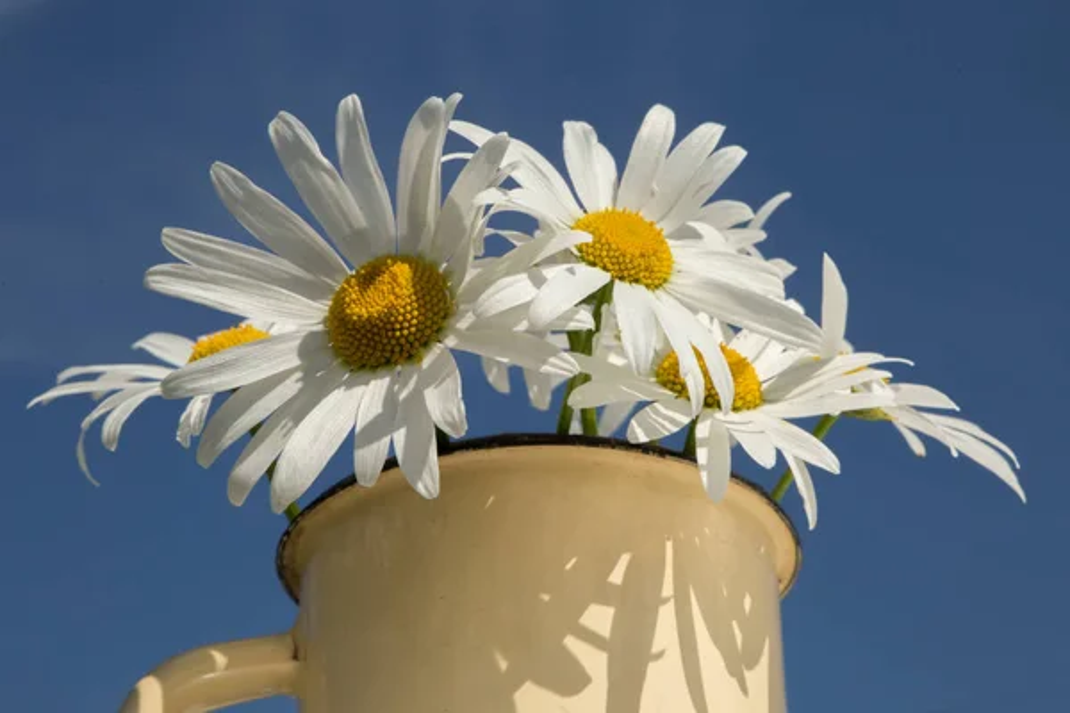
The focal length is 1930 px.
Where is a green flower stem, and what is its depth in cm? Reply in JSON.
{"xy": [578, 380], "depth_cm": 32.7}
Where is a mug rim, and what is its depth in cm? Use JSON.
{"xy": [528, 441], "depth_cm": 30.2}
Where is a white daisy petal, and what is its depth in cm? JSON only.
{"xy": [232, 295], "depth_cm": 31.4}
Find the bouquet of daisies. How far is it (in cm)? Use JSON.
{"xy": [530, 302], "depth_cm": 29.1}
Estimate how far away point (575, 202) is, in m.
0.331
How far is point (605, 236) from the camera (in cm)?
31.5
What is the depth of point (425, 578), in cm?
30.3
